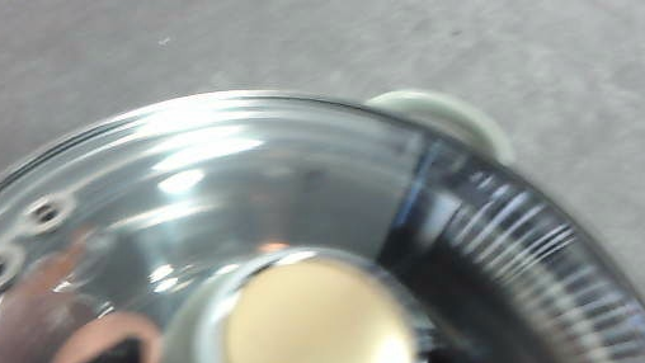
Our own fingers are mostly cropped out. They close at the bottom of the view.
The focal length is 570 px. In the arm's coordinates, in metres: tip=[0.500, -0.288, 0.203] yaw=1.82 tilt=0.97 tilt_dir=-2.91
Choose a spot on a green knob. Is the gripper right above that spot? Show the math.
Green knob: pixel (321, 353)
Going straight down, the gripper lands at: (278, 350)
Error right in the image ≈ 0.008 m
Error up in the image ≈ -0.007 m
Image right, in the arm's axes = (cos(yaw), sin(yaw)) = (cos(1.82), sin(1.82)) = (-0.247, 0.969)
Image up, in the arm's axes = (-sin(yaw), cos(yaw)) = (-0.969, -0.247)
Move = error right · image right + error up · image up = 0.008 · (-0.247, 0.969) + (-0.007) · (-0.969, -0.247) = (0.005, 0.009) m
Goal = tip + move = (0.500, -0.288) + (0.005, 0.009) = (0.505, -0.279) m
Distance to move = √(0.005² + 0.009²) = 0.010 m
Lined up (within 0.02 m)? 0.010 < 0.02, so yes
